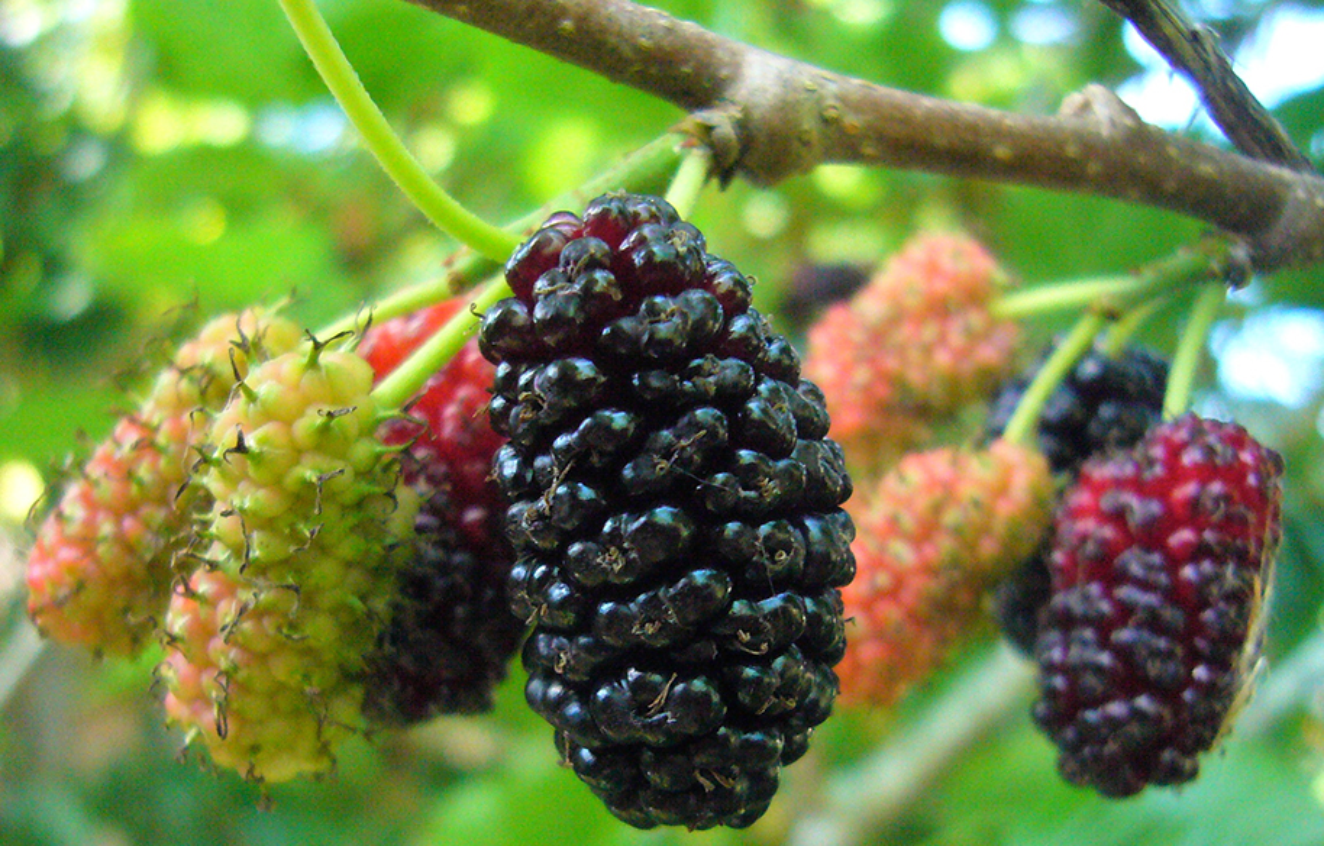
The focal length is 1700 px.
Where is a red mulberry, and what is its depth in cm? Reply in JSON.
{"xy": [449, 542], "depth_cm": 8.3}
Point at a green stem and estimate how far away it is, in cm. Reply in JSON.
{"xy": [480, 265], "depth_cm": 8.7}
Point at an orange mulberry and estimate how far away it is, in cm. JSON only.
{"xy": [933, 559], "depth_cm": 10.4}
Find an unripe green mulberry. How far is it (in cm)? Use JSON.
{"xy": [288, 567], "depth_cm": 7.8}
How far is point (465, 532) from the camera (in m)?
0.085
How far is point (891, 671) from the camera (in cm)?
10.5
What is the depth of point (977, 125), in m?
0.094
